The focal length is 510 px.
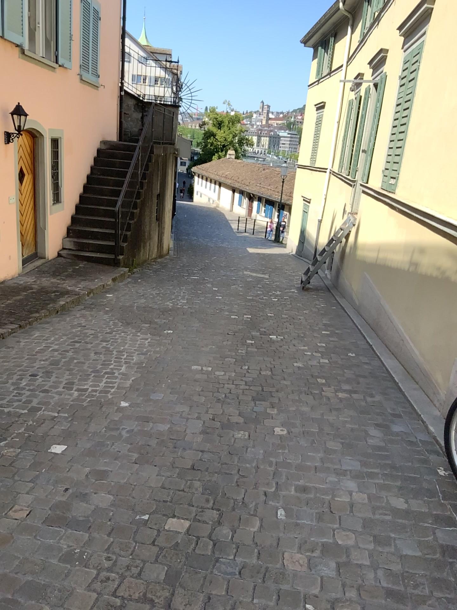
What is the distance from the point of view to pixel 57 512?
7.54 ft

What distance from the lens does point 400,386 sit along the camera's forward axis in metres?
4.13

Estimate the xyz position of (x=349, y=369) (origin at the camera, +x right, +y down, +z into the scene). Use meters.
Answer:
(1.07, 0.59, 4.53)

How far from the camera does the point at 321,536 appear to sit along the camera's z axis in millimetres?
2244

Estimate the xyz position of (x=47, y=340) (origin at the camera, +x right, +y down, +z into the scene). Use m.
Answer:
(-1.71, 0.35, 4.79)

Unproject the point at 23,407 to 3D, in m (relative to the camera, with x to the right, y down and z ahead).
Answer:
(-1.34, 0.68, 3.31)

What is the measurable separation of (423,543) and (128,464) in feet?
4.87

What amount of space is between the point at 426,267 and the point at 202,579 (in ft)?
11.5

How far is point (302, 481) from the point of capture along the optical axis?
2648mm

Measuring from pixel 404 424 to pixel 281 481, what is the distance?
1195 mm

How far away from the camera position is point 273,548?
2.15 meters

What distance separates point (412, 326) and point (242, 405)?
1.79 meters

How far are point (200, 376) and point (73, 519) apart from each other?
76.7 inches

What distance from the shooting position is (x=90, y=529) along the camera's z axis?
2.20 meters

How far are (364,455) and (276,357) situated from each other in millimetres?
1838

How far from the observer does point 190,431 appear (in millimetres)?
3139

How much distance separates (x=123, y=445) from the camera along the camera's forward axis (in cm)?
291

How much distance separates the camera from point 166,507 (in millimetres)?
2377
